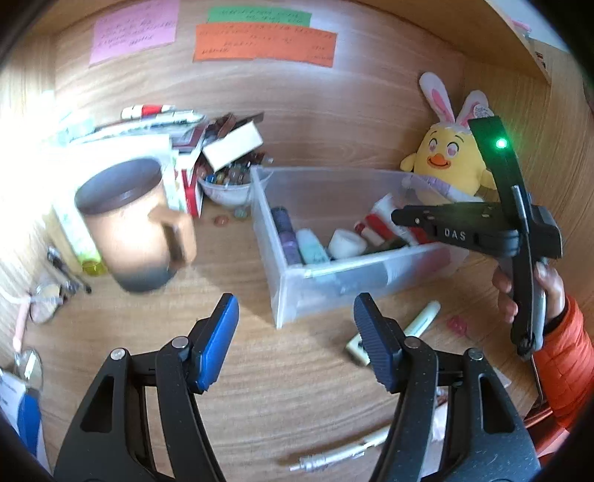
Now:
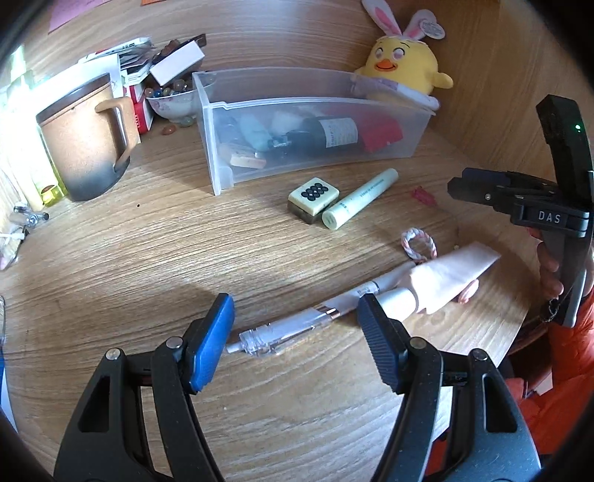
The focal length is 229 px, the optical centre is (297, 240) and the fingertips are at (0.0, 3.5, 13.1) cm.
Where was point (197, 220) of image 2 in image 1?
[261, 354]
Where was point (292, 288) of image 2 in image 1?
[341, 424]
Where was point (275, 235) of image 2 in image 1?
[331, 377]
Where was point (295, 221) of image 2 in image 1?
[349, 364]
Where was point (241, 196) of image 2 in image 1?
[302, 332]
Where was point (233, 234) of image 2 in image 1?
[295, 374]
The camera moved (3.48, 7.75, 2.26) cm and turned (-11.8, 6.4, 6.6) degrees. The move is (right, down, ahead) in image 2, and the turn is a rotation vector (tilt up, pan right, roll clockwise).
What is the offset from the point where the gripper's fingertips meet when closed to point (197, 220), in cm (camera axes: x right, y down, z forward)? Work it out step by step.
Same point in image 1: (261, 354)
Lens distortion: too large to triangulate
Estimated depth ≈ 16.1 cm
Right of the camera ≈ -7.5 cm
Down from the camera ≈ -1.5 cm
Offset = (right, down, depth) − fingertips = (-7.5, -1.5, 16.1) − (0.0, 3.5, 13.1) = (-7.5, -5.0, 3.0) cm
Between the fingers? no
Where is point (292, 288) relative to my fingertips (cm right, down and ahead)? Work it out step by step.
Same point in image 1: (341, 424)
Lens distortion: too large to triangulate
Estimated depth ≈ 13.6 cm
Right of the camera = (x − centre x) × depth / focal length = (292 − 297) × 13.6 / 229 = -0.3 cm
Down from the camera = (y − centre y) × depth / focal length = (288 − 240) × 13.6 / 229 = 2.9 cm
Offset = (right, down, depth) − fingertips = (-0.3, 2.9, 13.6) − (0.0, 3.5, 13.1) = (-0.3, -0.6, 0.5) cm
Between the fingers? maybe
